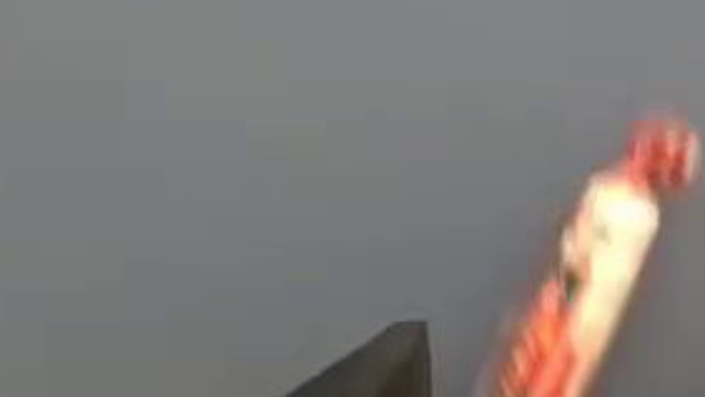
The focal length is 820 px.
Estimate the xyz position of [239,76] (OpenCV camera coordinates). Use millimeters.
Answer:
(-18, -21, 148)

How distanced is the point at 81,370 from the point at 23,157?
0.123 feet

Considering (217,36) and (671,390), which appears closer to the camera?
(671,390)

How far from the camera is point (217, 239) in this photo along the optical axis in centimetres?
14.2

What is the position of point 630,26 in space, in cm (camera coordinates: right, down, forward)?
(5.0, -3.1, 14.0)

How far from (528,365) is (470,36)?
6.0cm

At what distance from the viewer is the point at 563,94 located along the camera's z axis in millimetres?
139

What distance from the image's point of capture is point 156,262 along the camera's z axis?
14.3cm

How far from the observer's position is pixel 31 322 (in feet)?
0.472

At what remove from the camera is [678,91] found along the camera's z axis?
13.6cm

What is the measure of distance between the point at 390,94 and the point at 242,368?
0.052 metres

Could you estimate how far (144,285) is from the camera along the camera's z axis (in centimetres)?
14.2

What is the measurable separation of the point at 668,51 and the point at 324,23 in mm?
61

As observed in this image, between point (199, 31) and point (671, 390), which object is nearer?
point (671, 390)

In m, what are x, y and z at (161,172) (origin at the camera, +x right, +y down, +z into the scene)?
(-0.031, -0.004, 0.146)

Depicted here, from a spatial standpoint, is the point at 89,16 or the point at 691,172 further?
the point at 89,16

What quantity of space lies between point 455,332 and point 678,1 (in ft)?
0.236

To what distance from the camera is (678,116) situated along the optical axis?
135mm

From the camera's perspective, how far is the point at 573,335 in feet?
0.383

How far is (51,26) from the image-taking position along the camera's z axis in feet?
0.509

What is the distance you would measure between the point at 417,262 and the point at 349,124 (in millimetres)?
27
